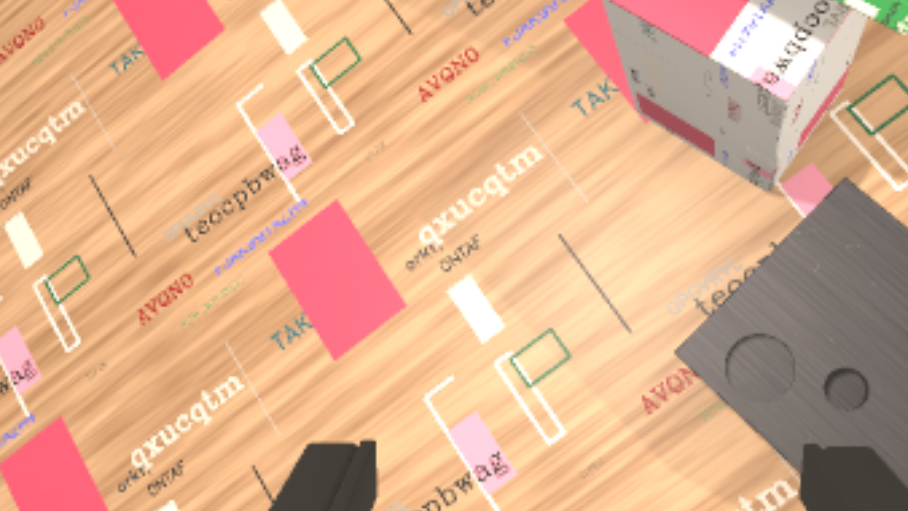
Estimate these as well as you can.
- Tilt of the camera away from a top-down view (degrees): 21°
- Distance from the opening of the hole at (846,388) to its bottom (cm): 1.1cm
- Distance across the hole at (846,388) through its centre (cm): 1.6cm
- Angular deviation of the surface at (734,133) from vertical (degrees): 0°
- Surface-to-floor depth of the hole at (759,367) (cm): 0.6cm
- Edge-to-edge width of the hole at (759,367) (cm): 2.6cm
